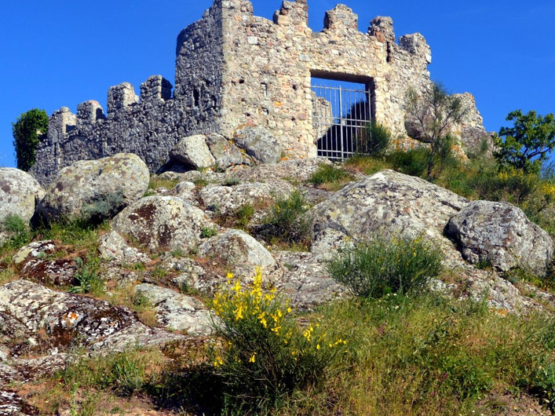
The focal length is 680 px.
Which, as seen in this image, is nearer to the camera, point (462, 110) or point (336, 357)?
point (336, 357)

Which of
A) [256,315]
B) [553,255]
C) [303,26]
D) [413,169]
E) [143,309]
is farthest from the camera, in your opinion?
[303,26]

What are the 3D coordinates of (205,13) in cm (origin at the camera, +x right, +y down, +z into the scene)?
(-208, -561, 1996)

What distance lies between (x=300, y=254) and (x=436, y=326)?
502 cm

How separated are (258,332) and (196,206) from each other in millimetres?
7897

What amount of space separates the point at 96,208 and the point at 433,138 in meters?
10.3

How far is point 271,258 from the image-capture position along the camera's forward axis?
11.7 metres

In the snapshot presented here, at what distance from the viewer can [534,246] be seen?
483 inches

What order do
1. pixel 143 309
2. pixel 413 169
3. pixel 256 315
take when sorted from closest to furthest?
1. pixel 256 315
2. pixel 143 309
3. pixel 413 169

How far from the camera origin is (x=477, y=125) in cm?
2373

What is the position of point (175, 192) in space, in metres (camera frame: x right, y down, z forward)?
(-2.24, -0.33, 15.12)

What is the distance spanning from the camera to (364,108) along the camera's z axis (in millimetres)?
21123

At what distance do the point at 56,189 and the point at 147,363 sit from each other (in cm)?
659

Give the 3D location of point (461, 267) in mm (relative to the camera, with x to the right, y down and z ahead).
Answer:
(3177, 1024, 11664)

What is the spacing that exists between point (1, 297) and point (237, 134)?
10820 millimetres

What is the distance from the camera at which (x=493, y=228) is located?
12.4 metres

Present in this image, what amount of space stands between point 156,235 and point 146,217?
501 millimetres

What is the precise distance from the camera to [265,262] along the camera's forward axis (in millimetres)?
11481

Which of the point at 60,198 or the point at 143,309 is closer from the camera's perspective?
the point at 143,309

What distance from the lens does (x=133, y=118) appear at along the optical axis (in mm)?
21242

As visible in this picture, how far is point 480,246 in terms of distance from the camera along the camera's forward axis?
40.2 feet

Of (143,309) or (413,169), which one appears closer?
(143,309)

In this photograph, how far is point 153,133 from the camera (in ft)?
67.5
